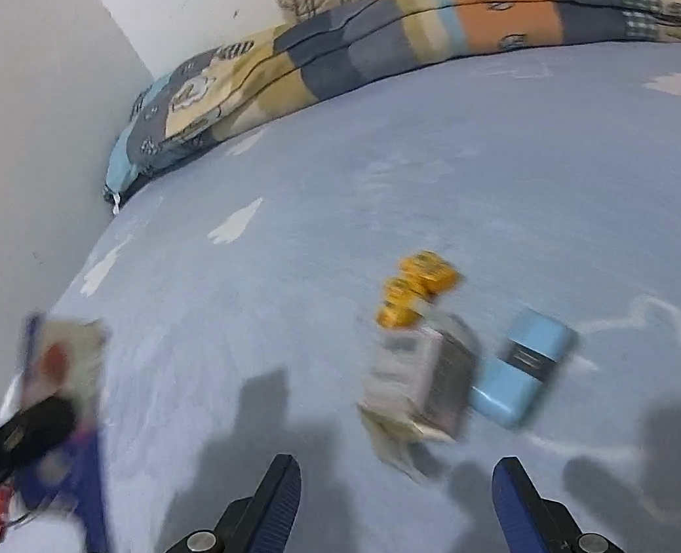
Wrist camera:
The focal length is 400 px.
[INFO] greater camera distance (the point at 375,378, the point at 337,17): The point at 337,17.
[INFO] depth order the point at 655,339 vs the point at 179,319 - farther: The point at 179,319.
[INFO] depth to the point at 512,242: 25 centimetres.
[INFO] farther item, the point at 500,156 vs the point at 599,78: The point at 599,78.
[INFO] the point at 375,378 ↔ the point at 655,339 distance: 15 centimetres.
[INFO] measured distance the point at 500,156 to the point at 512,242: 12 centimetres.
